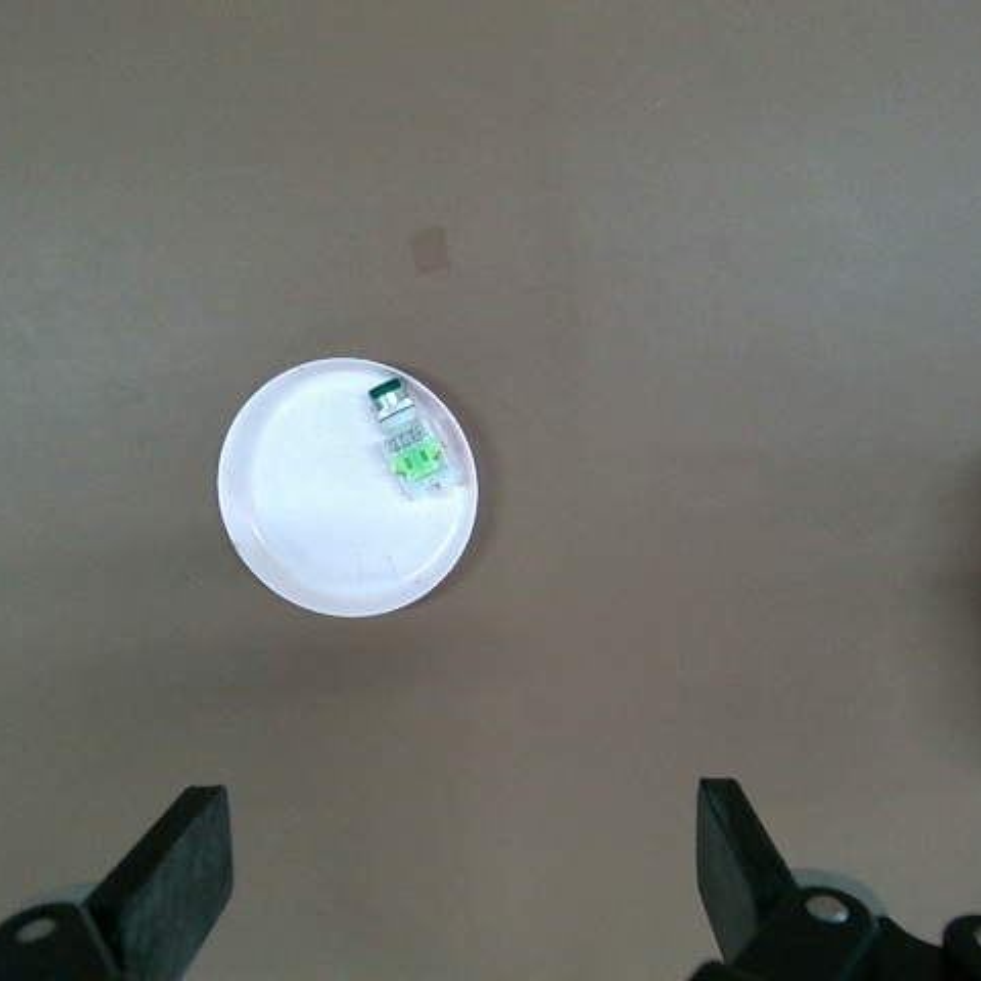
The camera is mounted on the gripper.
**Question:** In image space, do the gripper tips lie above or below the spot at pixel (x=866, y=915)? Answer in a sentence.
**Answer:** The gripper tips appear above the spot at pixel (x=866, y=915) in the picture.

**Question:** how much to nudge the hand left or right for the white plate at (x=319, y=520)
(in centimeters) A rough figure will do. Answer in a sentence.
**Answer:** To line the gripper up with the white plate at (x=319, y=520), it needs to move 14 centimeters left.

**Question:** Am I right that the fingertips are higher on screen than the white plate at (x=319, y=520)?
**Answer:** No.

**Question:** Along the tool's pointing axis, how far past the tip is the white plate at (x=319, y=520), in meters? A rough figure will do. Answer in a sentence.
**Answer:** The along-axis distance from the fingertips to the white plate at (x=319, y=520) works out to 0.42 meters.

